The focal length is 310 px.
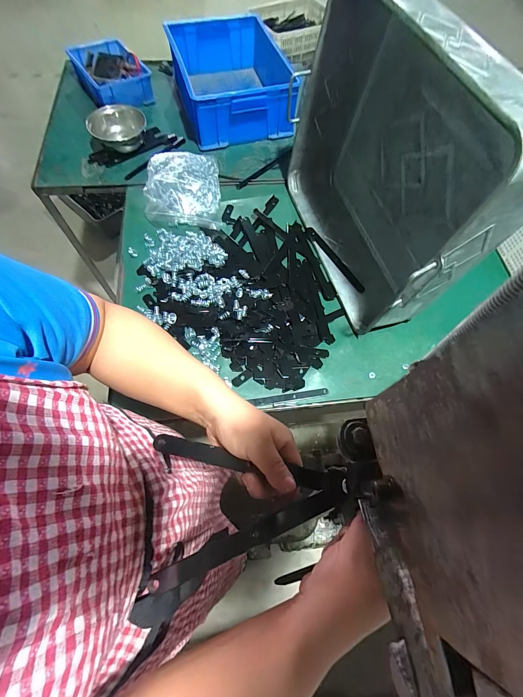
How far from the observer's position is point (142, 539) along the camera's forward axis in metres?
0.292

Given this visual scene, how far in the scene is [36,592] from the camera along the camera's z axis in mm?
173

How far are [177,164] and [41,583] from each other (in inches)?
31.01

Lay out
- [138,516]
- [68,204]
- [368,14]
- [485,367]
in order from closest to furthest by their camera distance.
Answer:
[485,367]
[138,516]
[368,14]
[68,204]

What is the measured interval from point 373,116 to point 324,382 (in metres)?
0.561

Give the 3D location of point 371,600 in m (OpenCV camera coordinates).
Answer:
(0.084, 0.191, 0.232)

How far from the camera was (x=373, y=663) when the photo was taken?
18.99 inches

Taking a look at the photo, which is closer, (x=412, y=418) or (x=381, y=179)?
(x=412, y=418)

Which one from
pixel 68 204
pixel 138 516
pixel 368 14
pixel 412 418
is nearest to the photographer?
pixel 412 418

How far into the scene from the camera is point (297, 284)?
2.262 feet

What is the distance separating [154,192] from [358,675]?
3.236 feet

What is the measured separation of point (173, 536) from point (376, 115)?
0.822 meters

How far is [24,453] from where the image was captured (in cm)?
19.6

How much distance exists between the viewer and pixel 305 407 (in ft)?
1.937

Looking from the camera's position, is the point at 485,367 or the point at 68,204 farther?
the point at 68,204

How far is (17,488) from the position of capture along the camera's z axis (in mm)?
187

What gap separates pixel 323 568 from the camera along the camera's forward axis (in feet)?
0.820

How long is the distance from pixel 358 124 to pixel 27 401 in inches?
30.88

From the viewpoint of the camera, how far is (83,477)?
0.228 m

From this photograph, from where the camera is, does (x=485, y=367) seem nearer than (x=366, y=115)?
Yes

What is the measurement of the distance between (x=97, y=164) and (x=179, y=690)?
3.257ft

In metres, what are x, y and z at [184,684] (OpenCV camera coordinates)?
(-0.059, 0.258, 0.234)

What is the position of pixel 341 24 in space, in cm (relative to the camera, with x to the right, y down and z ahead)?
(14.7, -59.6, 56.2)
